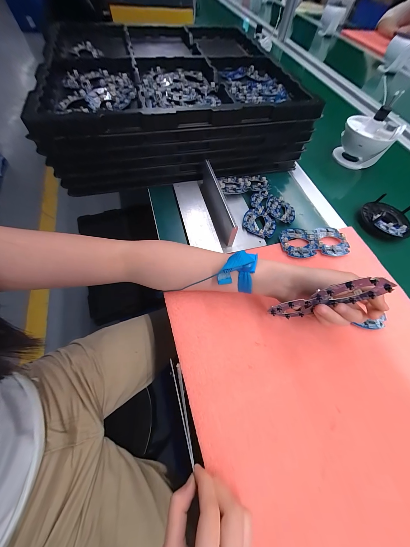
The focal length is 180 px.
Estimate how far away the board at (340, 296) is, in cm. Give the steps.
Edges: (269, 312), (393, 282)
Real size across the line of sight ≈ 15.2 cm
Size in the image = √((393 - 269)² + (312 - 282)²) = 128 px
Depth = focal length · real size / size in the image = 180 · 15.2 / 128 = 21.4 cm
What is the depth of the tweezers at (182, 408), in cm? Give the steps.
Edges: (172, 360), (192, 470)
Real size across the line of sight ≈ 13.9 cm
Size in the image = √((192 - 172)² + (470 - 360)²) = 112 px
Depth = focal length · real size / size in the image = 180 · 13.9 / 112 = 22.3 cm
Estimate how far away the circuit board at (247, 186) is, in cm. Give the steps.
Edges: (220, 186), (268, 182)
Real size across the line of sight ≈ 10.7 cm
Size in the image = √((268 - 220)² + (186 - 182)²) = 48 px
Depth = focal length · real size / size in the image = 180 · 10.7 / 48 = 40.1 cm
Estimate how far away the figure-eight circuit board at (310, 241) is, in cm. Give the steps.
Edges: (280, 244), (348, 242)
Real size across the line of sight ≈ 12.7 cm
Size in the image = √((348 - 280)² + (244 - 242)²) = 68 px
Depth = focal length · real size / size in the image = 180 · 12.7 / 68 = 33.6 cm
